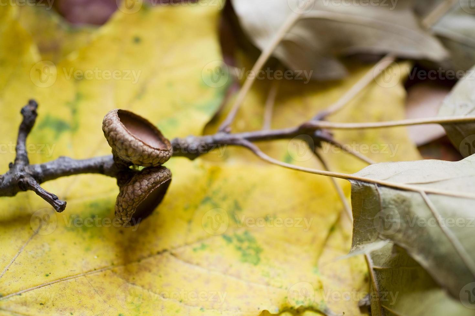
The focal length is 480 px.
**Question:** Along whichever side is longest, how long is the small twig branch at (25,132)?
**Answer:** 1.3 centimeters.

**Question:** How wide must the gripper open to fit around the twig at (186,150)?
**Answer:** 0.3 centimeters.

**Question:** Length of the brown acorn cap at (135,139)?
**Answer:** 1.4 centimeters.

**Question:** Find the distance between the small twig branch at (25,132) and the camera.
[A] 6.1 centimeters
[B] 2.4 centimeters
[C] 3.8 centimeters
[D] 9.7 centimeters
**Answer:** [D]

